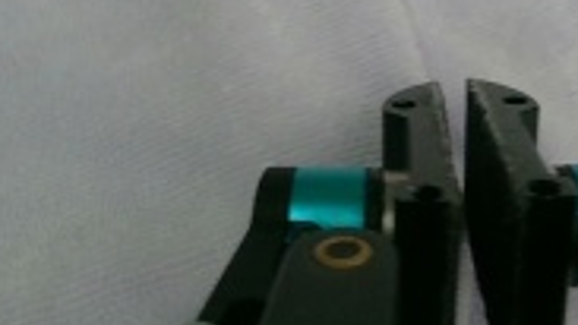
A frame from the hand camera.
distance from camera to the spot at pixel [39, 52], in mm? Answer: Measured from the camera, the spot at pixel [39, 52] is 128 mm away.
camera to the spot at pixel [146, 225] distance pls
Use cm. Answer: From the lens, the spot at pixel [146, 225] is about 11.7 cm away.
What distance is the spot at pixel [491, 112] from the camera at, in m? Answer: The range from the camera to the spot at pixel [491, 112] is 0.090 m.
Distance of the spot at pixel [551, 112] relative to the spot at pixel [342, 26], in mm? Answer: The spot at pixel [551, 112] lies at a distance from the spot at pixel [342, 26] of about 41 mm.
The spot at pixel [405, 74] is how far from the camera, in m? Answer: From the lens, the spot at pixel [405, 74] is about 0.119 m away.
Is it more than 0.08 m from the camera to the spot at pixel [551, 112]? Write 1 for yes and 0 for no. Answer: 1
